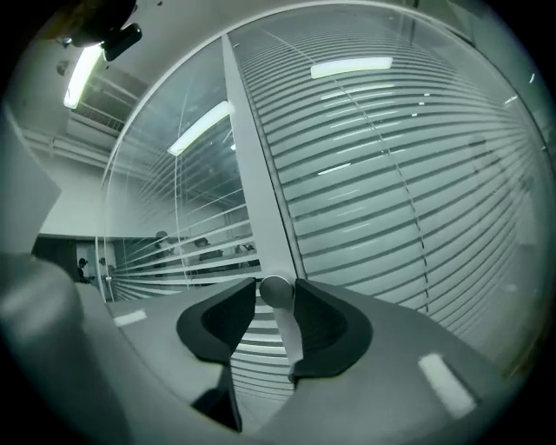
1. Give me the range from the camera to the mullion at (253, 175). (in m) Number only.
0.143
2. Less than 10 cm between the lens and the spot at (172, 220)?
Nope
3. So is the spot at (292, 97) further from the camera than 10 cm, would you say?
Yep
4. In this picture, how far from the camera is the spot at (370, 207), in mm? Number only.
132
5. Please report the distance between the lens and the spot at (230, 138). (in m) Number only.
0.200
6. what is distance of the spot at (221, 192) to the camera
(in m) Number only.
0.199
